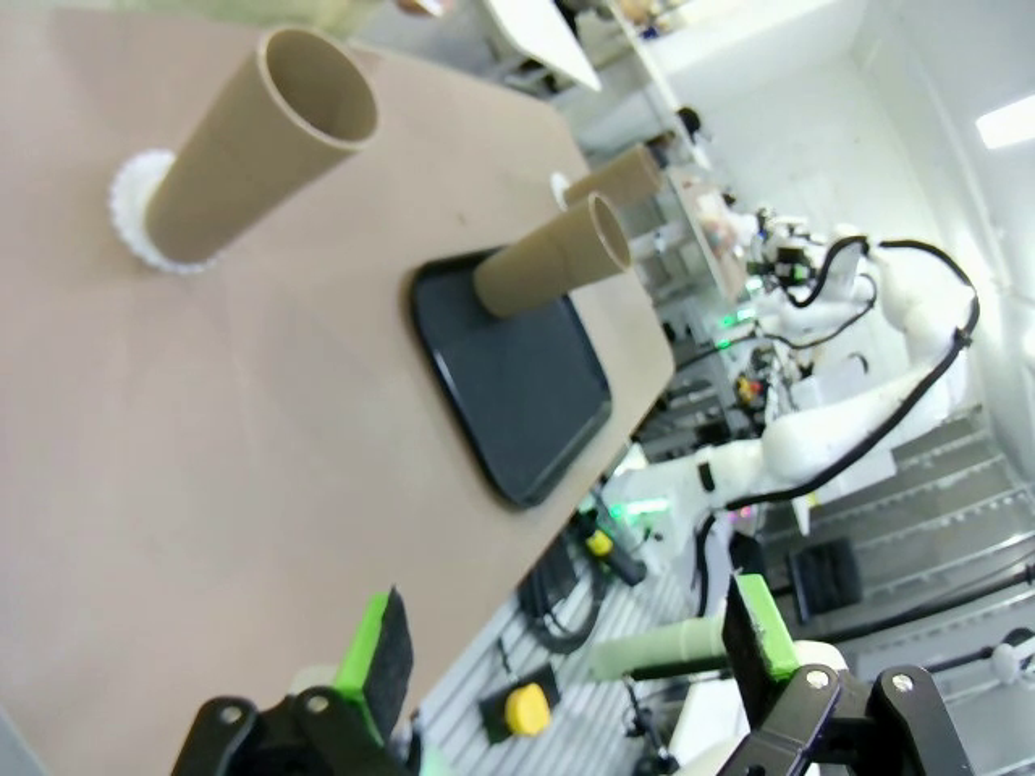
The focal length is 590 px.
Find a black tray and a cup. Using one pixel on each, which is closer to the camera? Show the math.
Black tray: pixel (523, 380), depth ≈ 65.8 cm
Cup: pixel (579, 249), depth ≈ 55.3 cm
Comparison: 55.3 < 65.8
Closer: cup
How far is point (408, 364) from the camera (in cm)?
50.9
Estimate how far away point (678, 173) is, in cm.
214.7
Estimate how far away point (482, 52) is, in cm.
341.5
